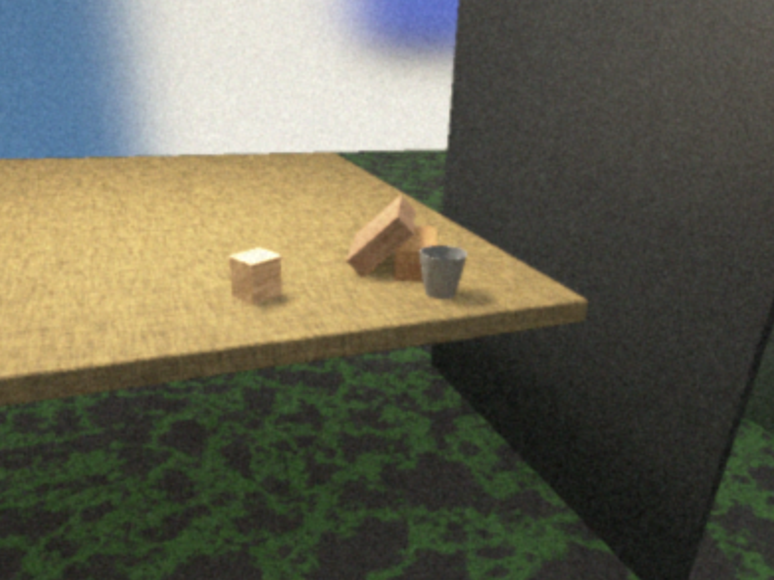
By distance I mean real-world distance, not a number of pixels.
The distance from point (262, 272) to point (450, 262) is 21 cm.
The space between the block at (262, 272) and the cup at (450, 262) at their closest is 16 cm.
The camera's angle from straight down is 69°.
